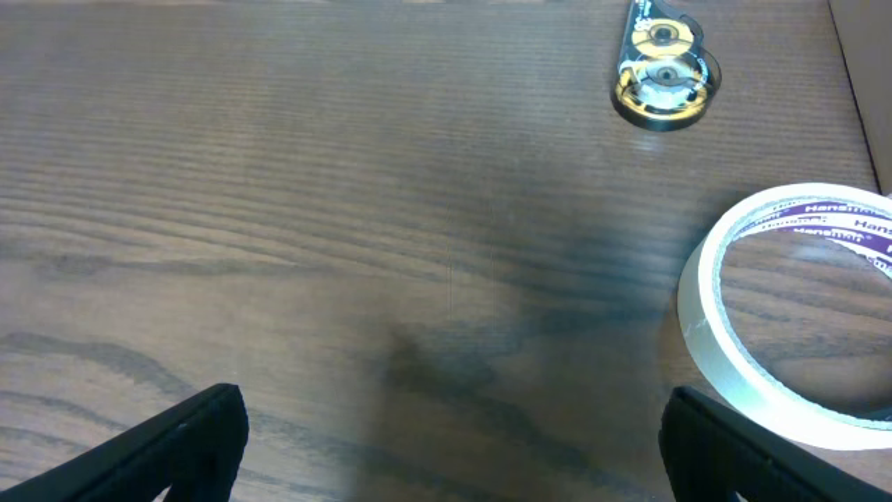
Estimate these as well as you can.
Say right or left: where is the black-and-yellow correction tape dispenser relative to the gripper jaws in the photo?

right

From the black-and-yellow correction tape dispenser located at x=666, y=69, in which camera directions and by how much does the white tape roll located at x=841, y=214 lie? Left/right, up/down, forward/back please. In inches, please. Count left and up and forward as positive.

(-1.7, -2.9, -1.8)

